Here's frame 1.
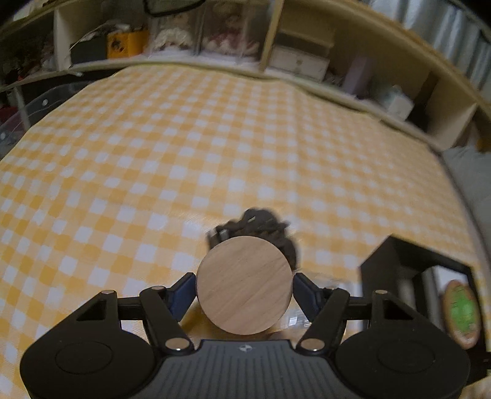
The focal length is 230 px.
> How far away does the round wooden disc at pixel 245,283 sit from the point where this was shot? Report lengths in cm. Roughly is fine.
13 cm.
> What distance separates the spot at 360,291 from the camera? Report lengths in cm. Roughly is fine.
24 cm.
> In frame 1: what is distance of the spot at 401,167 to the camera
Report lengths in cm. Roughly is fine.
41 cm.
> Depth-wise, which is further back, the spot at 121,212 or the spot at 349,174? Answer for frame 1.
The spot at 349,174.
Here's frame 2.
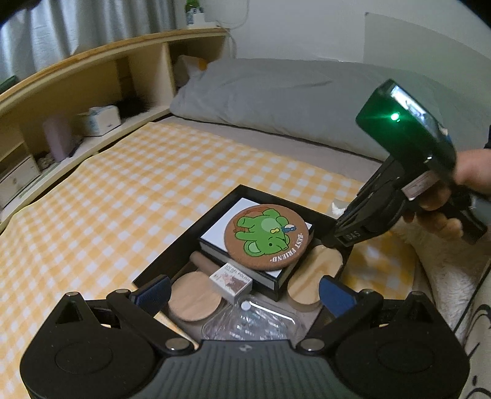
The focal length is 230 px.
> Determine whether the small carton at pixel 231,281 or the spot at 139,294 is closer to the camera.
The spot at 139,294.
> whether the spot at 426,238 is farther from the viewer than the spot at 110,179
No.
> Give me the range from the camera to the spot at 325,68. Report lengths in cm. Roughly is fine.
54 cm.
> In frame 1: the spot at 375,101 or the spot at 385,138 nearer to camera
The spot at 385,138.
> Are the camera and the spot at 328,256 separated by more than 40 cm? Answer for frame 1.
No.
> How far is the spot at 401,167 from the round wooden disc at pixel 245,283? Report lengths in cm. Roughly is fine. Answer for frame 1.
47 cm.
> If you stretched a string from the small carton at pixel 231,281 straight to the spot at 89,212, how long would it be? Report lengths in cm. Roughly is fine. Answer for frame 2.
33 cm.
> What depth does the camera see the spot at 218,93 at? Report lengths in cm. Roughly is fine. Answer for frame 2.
59 cm.
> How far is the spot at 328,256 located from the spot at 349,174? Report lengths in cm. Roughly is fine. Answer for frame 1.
18 cm.
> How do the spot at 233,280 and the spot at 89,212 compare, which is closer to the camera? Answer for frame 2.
The spot at 233,280.
